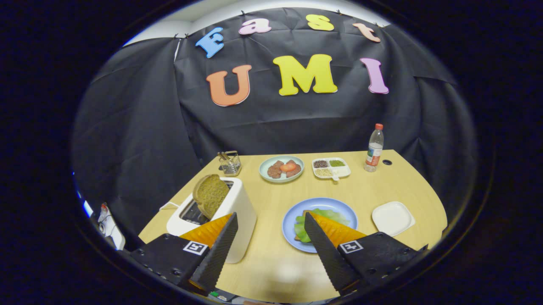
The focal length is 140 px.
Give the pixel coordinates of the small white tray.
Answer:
[392, 218]

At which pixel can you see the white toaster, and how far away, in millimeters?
(242, 212), 266 millimeters

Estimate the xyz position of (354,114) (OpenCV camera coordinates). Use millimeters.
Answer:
(493, -299, 718)

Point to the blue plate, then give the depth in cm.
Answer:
[292, 216], 35.6 cm

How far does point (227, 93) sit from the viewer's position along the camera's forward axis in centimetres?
76.5

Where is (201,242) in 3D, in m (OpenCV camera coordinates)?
(-0.058, 0.078, 0.072)

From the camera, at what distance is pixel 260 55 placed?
2.055 feet

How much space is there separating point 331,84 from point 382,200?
754 millimetres

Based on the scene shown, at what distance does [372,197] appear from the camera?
0.37m

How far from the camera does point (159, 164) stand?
63.1 cm

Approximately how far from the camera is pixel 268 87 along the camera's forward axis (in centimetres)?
73.8

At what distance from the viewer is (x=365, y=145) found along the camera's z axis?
2.614ft

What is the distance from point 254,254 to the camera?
0.24 meters

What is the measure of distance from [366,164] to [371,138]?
13.9cm

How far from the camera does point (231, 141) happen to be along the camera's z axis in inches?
35.44

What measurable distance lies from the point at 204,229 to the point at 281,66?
2.965 ft

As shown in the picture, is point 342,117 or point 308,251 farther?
point 342,117

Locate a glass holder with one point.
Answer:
(230, 164)

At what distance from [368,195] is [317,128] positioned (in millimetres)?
560

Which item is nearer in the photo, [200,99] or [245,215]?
[245,215]

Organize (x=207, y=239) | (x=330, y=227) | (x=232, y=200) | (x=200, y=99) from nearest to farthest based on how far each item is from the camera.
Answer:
1. (x=207, y=239)
2. (x=330, y=227)
3. (x=232, y=200)
4. (x=200, y=99)

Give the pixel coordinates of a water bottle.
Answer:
(374,148)
